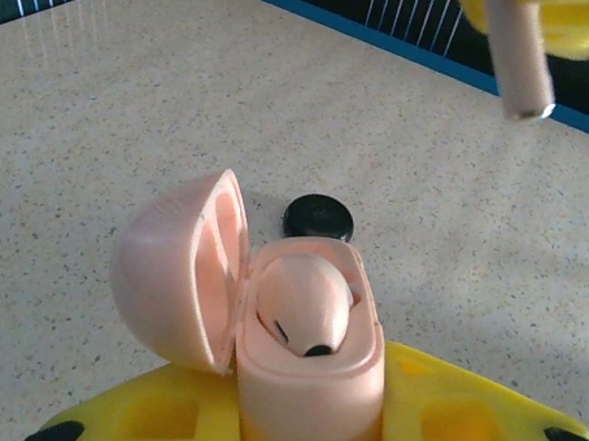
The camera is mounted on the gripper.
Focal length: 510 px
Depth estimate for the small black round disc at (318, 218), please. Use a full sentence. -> Seen from the camera, the small black round disc at (318, 218) lies at a depth of 35 cm.
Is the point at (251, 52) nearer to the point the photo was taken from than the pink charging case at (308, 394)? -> No.
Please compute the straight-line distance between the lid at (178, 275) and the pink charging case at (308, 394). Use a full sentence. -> Taking depth into account, the lid at (178, 275) and the pink charging case at (308, 394) are 2 cm apart.
